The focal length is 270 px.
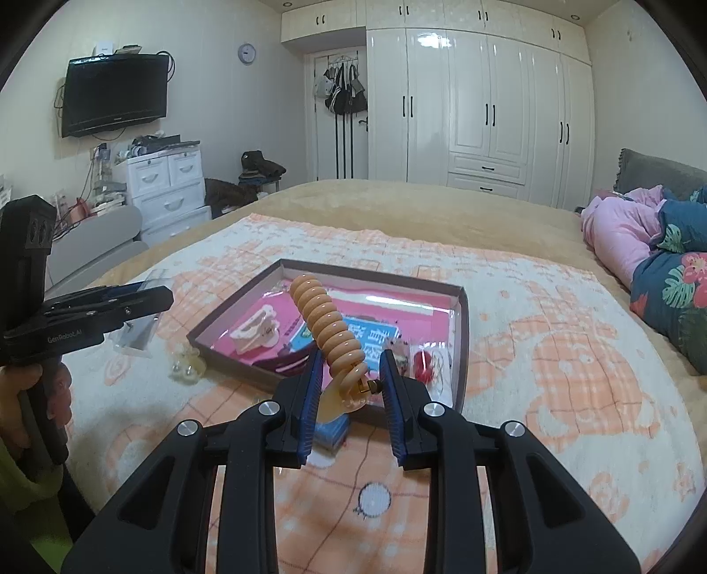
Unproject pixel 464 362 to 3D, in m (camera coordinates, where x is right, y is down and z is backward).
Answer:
(0.114, 0.072, -0.249)

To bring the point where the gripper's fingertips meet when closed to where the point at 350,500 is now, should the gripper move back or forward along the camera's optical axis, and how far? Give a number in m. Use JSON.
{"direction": "forward", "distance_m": 0.031}

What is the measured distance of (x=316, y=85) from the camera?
2.701 meters

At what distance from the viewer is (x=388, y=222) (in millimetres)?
767

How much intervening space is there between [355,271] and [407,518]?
0.343 meters

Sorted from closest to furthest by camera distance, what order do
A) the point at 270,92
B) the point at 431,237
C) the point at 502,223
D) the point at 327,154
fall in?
the point at 431,237 < the point at 502,223 < the point at 270,92 < the point at 327,154

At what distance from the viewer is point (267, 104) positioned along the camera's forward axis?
225.3 centimetres

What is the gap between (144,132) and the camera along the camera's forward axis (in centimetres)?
116.3

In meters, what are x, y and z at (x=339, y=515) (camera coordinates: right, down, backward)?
(-0.008, 0.164, -0.148)

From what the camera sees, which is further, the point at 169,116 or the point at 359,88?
the point at 359,88

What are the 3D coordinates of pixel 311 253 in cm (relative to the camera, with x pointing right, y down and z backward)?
(-8.2, -7.8, -56.0)

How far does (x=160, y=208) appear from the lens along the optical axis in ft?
4.003

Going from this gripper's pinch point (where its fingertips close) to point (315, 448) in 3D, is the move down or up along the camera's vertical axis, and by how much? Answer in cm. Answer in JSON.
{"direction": "down", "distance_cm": 10.0}

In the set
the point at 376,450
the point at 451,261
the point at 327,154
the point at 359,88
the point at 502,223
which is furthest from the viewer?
the point at 327,154

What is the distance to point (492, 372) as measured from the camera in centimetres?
26.9

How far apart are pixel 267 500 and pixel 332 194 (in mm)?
1268

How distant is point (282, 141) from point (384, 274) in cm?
296.1

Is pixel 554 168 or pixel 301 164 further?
pixel 301 164

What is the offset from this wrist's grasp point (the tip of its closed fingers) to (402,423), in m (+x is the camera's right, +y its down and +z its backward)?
(0.014, 0.003, 0.057)

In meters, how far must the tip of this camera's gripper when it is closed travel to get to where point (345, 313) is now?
0.251

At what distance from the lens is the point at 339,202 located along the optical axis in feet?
3.425

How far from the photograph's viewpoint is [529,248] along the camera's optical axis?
2.084ft

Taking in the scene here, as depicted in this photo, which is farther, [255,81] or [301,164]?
[301,164]

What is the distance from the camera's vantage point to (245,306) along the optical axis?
14.95 inches

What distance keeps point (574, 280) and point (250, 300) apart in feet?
2.196

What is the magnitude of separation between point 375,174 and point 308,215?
2006mm

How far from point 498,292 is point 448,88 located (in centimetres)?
250.9
